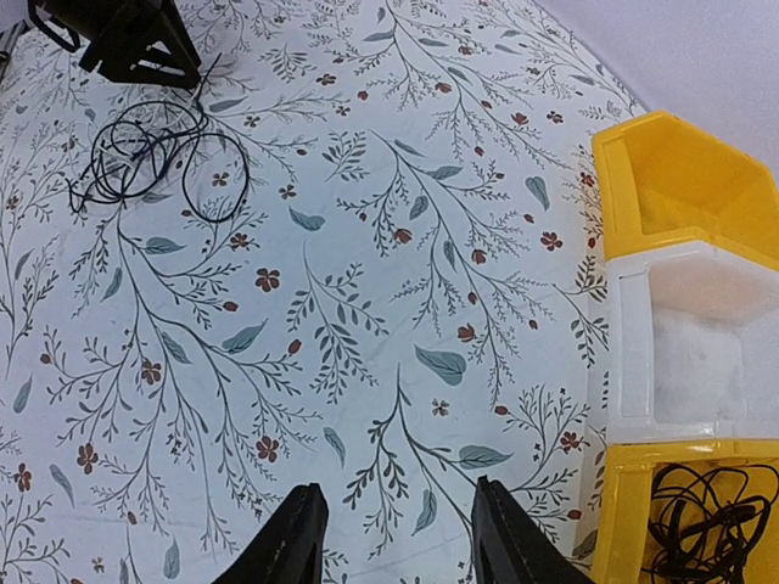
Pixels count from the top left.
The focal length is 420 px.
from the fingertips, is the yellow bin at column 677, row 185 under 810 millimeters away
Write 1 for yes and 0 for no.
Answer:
1
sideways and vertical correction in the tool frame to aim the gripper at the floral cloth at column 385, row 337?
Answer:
4 millimeters left, 45 millimeters down.
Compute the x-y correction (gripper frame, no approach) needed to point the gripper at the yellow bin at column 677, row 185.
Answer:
257 millimeters right, 42 millimeters up.
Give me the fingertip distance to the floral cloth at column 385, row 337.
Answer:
157 millimeters.
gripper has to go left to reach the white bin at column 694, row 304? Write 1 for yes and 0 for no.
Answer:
0
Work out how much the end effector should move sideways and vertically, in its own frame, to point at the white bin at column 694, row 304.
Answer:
230 millimeters right, 33 millimeters down.
